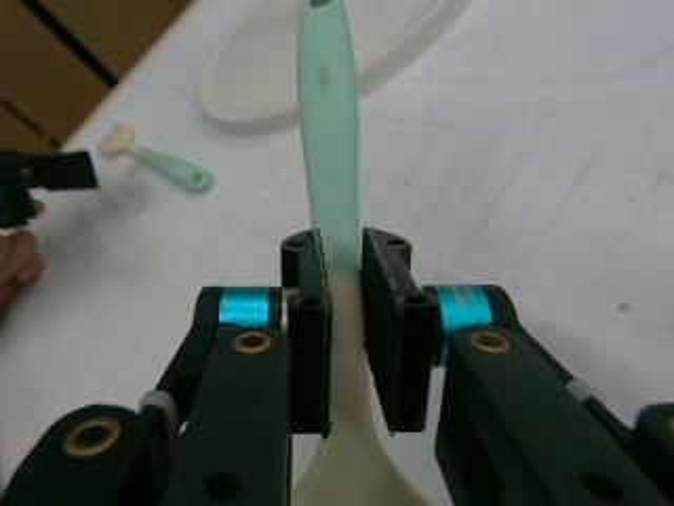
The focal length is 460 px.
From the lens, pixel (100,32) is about 156.2 centimeters away.
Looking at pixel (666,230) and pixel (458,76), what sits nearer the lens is pixel (666,230).
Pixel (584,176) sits 15.1 centimeters from the camera.
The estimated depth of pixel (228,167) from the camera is 26.2 centimeters.
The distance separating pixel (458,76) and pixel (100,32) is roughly 177.9 centimeters.
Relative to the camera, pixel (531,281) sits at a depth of 14.0 centimeters.
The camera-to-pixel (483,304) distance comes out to 8.0 centimeters.
